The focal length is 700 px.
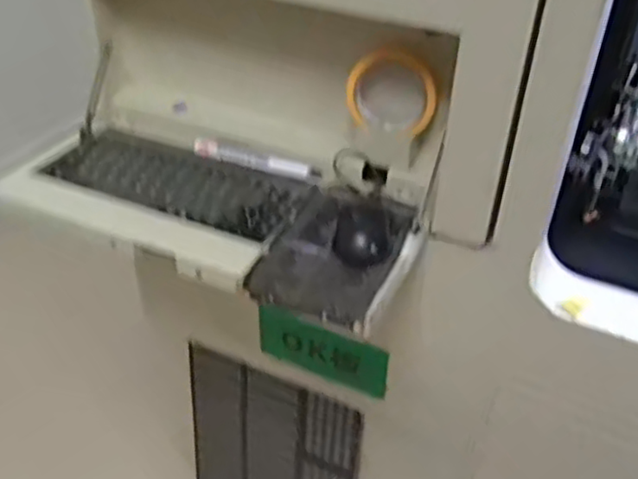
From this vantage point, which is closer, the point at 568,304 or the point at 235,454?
the point at 568,304

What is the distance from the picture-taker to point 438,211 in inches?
28.60

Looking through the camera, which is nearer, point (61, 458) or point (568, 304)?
point (568, 304)

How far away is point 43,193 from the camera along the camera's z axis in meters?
0.71

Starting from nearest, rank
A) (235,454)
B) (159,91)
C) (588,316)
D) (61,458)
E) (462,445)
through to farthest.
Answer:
(588,316)
(159,91)
(462,445)
(235,454)
(61,458)

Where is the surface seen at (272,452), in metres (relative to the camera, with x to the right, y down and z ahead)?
(-0.075, 0.346, 1.123)

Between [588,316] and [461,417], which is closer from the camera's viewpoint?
[588,316]

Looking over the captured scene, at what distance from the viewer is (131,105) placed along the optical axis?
870 mm

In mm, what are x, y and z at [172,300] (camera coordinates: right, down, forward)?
(-213, 89, 1019)

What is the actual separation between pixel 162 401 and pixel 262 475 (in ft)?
1.49

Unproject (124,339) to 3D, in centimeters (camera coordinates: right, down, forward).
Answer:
(-43.6, 22.5, 157.4)

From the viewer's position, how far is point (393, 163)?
769mm

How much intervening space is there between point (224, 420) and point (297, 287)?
56.8 cm

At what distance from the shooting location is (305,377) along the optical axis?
39.62 inches

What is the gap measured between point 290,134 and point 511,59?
12.19 inches

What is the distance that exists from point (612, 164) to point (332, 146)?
35.4 centimetres

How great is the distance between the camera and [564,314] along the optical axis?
72.6 cm

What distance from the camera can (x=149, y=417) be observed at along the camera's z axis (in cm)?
153.8

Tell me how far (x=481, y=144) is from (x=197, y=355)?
0.60 m

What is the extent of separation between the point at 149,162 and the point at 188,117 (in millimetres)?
101

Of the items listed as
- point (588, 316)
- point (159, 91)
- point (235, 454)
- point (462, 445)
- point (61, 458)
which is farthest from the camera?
point (61, 458)

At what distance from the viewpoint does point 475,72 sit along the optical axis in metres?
0.62

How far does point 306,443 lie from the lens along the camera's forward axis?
1.05 meters
